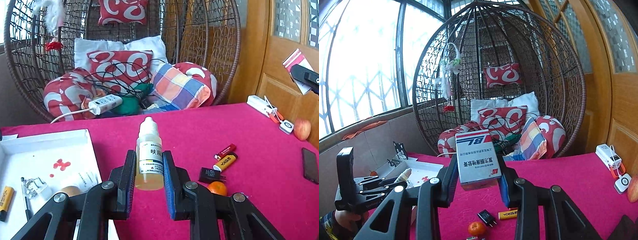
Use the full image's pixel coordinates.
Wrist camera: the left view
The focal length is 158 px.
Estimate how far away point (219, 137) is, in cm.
43.1
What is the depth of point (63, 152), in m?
0.33
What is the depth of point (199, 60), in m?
0.82
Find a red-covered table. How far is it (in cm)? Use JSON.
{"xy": [201, 129], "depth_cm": 46.1}
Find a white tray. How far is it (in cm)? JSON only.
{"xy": [47, 140], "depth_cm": 32.7}
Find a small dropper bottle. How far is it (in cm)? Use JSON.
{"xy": [149, 155], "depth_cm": 10.7}
